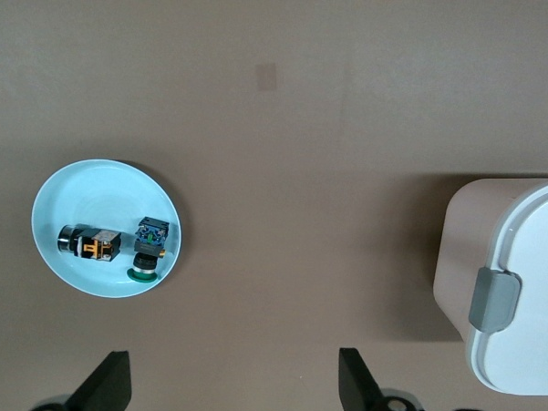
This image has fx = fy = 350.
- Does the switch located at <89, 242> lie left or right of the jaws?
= left
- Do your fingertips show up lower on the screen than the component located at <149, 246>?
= yes
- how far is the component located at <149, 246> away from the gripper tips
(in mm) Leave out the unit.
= 303
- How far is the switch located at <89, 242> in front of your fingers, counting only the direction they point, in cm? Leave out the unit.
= 26.6
